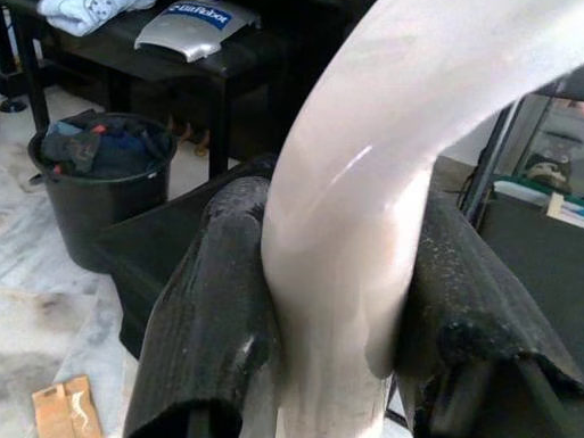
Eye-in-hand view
- which farther the surface at column 520, row 219 vs the surface at column 269, row 306: The surface at column 520, row 219
- camera depth of the surface at column 508, row 275: 6.2 cm
- how much farther the surface at column 121, row 16 is than the surface at column 365, row 294: 92.2 cm
- the surface at column 92, row 146 depth from viewpoint: 88.1 cm
